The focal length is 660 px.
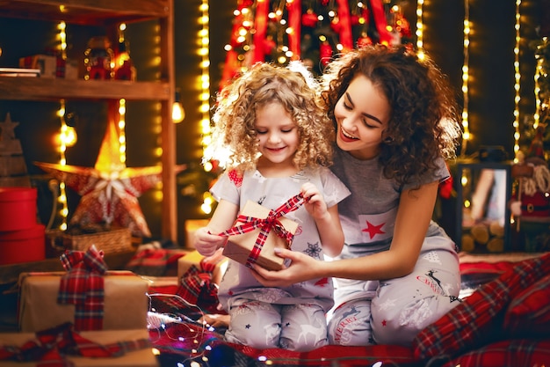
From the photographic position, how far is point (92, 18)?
343 cm

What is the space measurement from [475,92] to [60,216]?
274 centimetres

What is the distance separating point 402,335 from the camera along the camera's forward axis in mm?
1825

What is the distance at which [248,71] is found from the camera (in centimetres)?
207

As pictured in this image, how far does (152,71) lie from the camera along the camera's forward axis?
3988 millimetres

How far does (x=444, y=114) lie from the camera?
1999mm

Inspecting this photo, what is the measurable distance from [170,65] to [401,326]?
6.86 feet

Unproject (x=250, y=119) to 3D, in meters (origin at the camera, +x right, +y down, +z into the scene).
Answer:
(-0.07, -0.19, 1.91)

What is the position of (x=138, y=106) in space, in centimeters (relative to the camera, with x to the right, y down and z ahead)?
(-81, -46, 391)

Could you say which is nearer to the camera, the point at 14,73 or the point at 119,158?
the point at 14,73

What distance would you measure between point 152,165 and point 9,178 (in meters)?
1.07

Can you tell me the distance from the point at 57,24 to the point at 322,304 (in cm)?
230

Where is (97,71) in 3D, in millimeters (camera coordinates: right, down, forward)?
(-865, -545, 3205)

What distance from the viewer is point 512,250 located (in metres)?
3.69

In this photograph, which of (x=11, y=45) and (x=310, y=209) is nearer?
(x=310, y=209)

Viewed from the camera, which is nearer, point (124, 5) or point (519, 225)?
point (124, 5)

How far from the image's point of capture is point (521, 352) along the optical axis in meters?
1.59

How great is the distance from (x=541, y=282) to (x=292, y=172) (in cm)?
75

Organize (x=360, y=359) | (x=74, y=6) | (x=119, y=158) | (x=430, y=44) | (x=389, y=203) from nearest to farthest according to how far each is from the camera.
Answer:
(x=360, y=359)
(x=389, y=203)
(x=74, y=6)
(x=119, y=158)
(x=430, y=44)

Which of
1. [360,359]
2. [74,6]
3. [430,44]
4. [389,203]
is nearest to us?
[360,359]

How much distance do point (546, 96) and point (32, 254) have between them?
9.13 feet

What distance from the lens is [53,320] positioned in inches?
61.3

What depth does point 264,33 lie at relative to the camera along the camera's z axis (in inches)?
129
